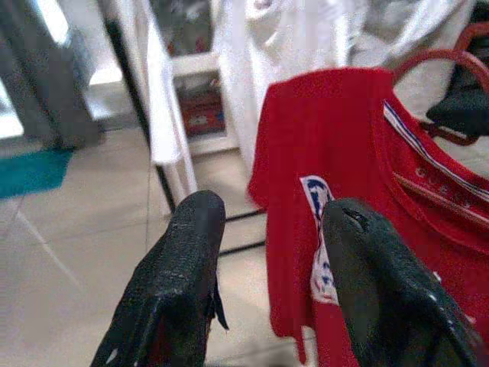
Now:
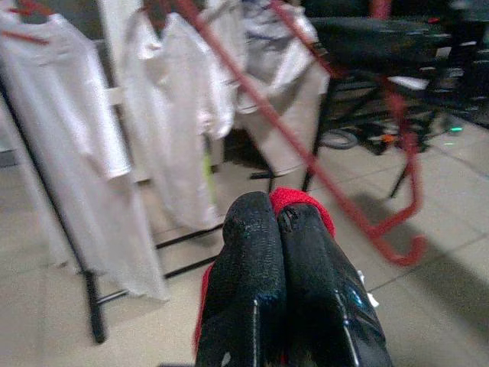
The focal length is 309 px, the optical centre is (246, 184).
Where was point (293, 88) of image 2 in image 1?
[421, 45]
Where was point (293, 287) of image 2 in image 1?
on the gripper
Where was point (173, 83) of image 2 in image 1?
[282, 43]
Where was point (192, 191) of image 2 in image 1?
hidden
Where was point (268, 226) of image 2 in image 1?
on the gripper
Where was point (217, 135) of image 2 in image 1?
hidden
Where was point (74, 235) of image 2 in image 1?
[174, 198]
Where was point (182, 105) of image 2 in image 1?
[290, 67]
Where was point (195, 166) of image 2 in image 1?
hidden
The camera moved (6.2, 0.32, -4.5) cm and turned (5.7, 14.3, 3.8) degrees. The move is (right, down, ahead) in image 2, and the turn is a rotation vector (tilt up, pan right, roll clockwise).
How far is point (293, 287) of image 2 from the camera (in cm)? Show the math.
In image 1: it moves with the camera, so can't triangulate
Depth by eye ≈ 6.3 cm
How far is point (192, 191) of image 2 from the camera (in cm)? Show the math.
In image 1: hidden, so can't triangulate
Depth by eye ≈ 88.3 cm
